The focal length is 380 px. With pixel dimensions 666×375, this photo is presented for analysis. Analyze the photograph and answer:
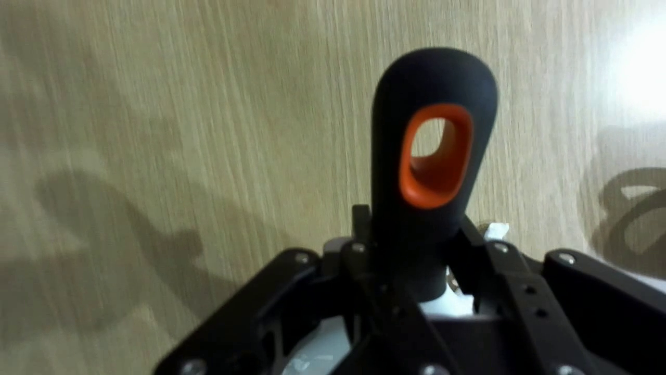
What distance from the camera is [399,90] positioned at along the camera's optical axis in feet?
0.331

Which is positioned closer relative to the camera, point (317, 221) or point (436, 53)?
point (436, 53)

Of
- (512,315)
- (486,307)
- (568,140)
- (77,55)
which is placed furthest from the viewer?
(568,140)

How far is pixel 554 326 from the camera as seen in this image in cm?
8.3

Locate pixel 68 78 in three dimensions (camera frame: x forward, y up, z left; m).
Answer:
(0.274, 0.079, 0.191)

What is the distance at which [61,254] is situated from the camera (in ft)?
0.945

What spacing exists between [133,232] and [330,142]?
16.4 centimetres

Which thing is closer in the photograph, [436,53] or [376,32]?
[436,53]

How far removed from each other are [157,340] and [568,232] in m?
0.339

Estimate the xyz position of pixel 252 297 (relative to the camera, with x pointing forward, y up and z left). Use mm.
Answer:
(100, -29, 22)

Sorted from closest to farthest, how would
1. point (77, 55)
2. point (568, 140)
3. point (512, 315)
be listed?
point (512, 315) < point (77, 55) < point (568, 140)

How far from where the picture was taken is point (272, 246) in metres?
0.297

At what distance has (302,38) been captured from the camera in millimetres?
281

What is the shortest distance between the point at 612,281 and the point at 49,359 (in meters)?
0.367

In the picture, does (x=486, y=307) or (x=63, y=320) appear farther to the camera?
(x=63, y=320)

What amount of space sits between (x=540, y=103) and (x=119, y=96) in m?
0.317

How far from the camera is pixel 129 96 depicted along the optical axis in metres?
0.278

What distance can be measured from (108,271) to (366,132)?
22.3 cm

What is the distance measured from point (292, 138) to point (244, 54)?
70mm

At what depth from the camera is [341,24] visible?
0.282 metres

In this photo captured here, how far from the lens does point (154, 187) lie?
0.941 ft

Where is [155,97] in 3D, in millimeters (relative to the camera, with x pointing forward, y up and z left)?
(279, 67, 132)

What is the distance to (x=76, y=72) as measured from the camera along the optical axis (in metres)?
0.274
